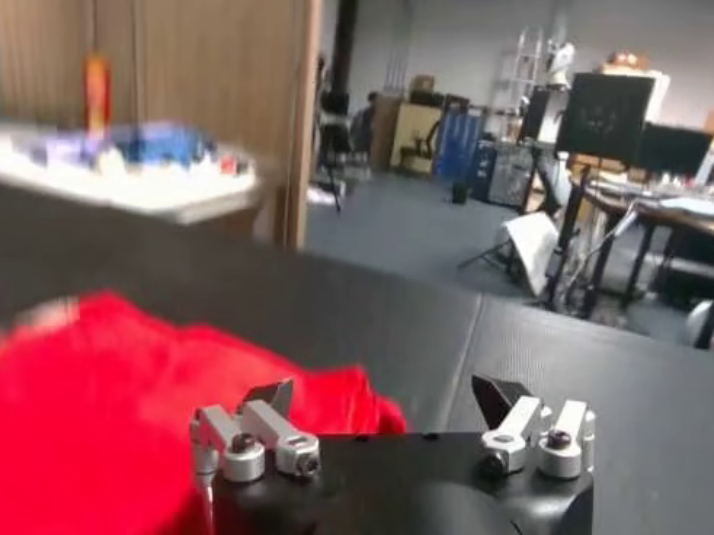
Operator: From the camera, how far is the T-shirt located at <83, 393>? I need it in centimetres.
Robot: About 26.3 cm from the camera.
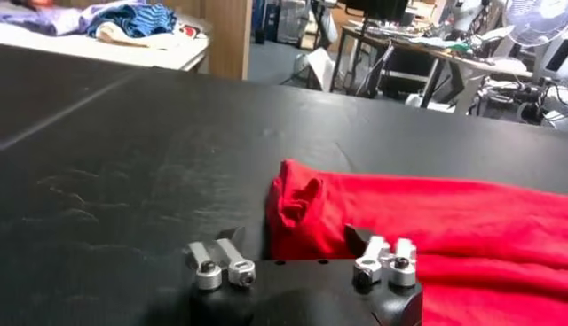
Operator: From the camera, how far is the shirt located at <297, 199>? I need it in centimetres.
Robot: About 24.3 cm from the camera.
